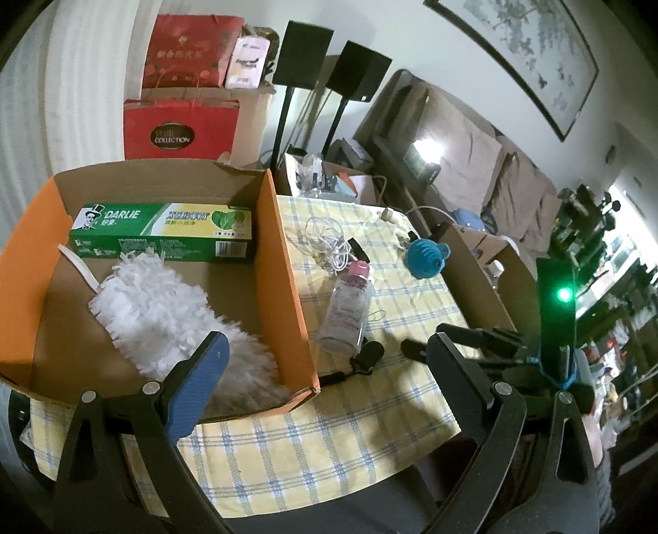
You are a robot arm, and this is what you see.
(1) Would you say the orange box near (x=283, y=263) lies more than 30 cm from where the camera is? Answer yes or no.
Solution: No
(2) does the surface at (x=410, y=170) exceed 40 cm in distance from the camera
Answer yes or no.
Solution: Yes
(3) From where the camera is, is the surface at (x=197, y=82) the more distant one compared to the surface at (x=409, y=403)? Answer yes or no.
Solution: Yes
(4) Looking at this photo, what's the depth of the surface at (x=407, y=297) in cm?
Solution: 33.8
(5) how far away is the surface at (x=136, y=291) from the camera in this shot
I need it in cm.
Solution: 16.2
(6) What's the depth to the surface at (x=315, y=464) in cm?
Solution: 17.1
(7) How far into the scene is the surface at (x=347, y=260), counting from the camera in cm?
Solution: 33.2
